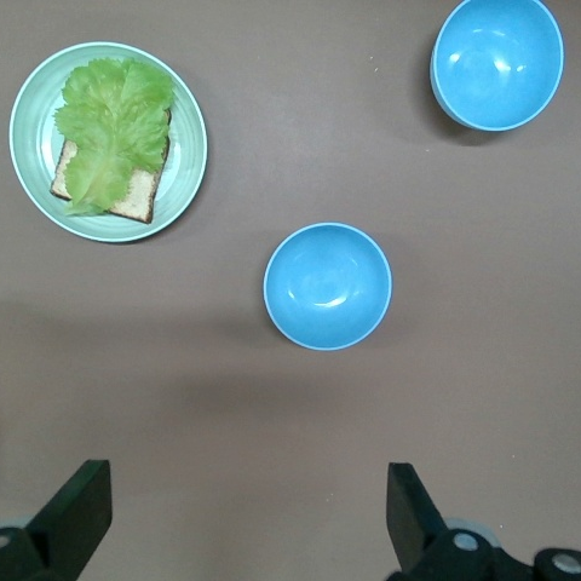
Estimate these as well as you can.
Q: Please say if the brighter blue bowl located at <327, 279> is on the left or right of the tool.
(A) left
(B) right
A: (B) right
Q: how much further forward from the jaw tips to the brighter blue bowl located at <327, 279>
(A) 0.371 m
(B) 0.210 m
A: (A) 0.371 m
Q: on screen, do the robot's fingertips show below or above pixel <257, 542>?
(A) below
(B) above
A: (B) above
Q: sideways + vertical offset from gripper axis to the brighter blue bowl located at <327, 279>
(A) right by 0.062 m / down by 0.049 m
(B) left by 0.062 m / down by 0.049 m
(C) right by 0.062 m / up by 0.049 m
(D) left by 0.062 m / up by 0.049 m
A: (C) right by 0.062 m / up by 0.049 m
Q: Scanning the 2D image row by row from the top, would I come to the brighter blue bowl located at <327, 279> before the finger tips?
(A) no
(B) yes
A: (B) yes
